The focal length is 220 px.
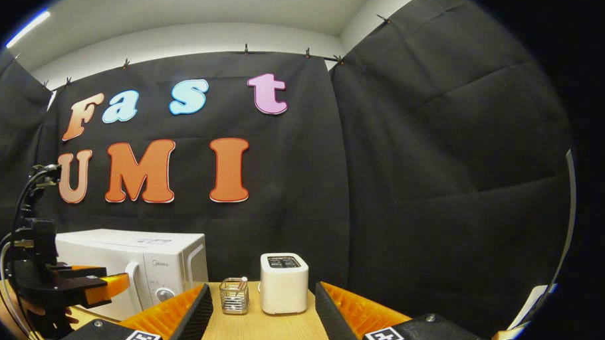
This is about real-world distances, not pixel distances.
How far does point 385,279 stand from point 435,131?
0.661m

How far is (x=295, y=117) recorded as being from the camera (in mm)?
992

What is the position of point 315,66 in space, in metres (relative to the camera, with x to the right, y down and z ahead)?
(0.108, -0.710, 1.150)

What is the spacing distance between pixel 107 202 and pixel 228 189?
601mm

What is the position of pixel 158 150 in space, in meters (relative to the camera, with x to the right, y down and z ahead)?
(-0.618, -0.116, 0.772)

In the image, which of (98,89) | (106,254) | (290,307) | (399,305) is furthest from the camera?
(98,89)

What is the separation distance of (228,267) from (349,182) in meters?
0.699

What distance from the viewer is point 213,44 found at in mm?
1145

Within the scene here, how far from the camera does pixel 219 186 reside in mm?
819

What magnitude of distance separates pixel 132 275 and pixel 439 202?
876mm

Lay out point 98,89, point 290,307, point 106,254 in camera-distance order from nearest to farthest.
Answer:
1. point 106,254
2. point 290,307
3. point 98,89

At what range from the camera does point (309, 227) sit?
2.857 ft

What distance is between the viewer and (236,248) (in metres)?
0.777

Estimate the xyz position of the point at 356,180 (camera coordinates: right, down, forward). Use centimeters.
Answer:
(25.4, 5.3, 96.8)

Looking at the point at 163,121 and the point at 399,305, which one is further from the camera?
the point at 163,121

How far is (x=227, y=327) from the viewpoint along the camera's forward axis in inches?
14.36

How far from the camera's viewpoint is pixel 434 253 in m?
0.572

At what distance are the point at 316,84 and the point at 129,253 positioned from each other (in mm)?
1173

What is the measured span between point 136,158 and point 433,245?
125.0 cm

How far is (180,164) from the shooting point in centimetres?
79.0

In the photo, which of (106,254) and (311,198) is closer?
(106,254)

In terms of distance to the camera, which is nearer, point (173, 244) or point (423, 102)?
point (173, 244)

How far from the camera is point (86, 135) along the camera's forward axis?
2.127 feet
